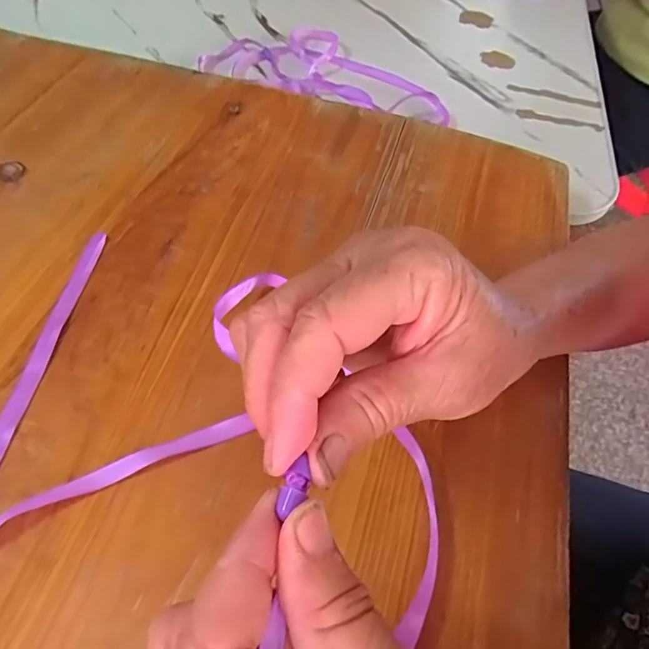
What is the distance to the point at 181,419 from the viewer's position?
25.4cm

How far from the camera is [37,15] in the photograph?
1.854ft

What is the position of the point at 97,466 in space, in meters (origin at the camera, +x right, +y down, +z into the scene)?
(-0.110, 0.069, 0.241)

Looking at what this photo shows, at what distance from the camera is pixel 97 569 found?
217 mm

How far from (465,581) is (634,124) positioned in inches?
37.68

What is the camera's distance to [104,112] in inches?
15.88

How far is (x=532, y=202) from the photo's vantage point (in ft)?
1.259

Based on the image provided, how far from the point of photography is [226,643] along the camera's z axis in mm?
112

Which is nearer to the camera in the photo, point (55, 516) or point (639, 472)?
point (55, 516)

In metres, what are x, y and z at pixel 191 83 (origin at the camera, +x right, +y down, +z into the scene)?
(-0.117, -0.211, 0.435)

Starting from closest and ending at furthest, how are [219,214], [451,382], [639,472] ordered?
1. [451,382]
2. [219,214]
3. [639,472]

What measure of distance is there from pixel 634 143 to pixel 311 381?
103.0 cm

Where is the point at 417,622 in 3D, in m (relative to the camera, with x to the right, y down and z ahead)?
(0.040, 0.127, 0.212)

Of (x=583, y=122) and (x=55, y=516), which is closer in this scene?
(x=55, y=516)

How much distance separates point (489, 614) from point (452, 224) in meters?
0.245

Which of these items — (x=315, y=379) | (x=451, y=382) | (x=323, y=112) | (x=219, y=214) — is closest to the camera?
(x=315, y=379)

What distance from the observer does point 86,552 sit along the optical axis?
0.722 feet

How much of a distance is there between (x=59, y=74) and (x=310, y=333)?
0.430m

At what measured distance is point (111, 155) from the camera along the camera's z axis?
374 mm

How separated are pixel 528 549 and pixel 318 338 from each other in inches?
6.90

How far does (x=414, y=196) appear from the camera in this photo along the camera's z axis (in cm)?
37.1

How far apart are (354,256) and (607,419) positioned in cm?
116.8
